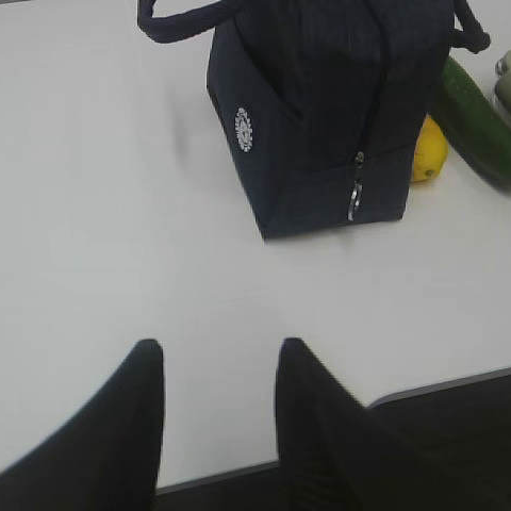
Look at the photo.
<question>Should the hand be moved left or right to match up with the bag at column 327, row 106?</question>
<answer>right</answer>
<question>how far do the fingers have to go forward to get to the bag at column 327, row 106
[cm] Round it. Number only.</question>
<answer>25</answer>
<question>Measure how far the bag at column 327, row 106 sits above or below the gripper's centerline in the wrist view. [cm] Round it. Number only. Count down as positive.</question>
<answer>-3</answer>
